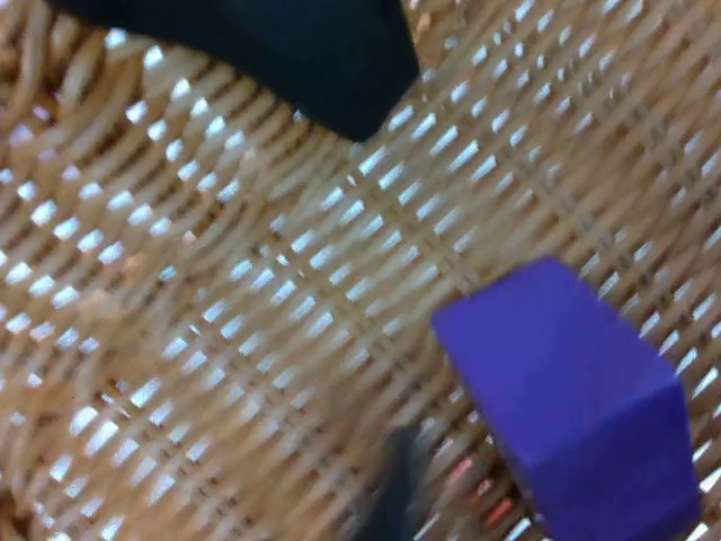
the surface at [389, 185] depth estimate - 15.7 cm
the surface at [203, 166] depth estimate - 15.0 cm
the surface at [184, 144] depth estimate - 14.9 cm
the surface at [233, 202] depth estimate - 15.4 cm
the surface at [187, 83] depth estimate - 14.1 cm
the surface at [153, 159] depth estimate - 15.0 cm
